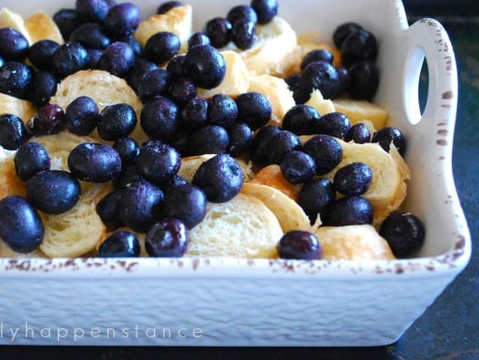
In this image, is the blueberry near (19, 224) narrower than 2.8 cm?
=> Yes.
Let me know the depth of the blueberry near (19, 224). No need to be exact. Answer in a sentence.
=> The blueberry near (19, 224) sits about 29 cm away.
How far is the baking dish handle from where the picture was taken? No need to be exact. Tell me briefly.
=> Estimated at 32 cm.
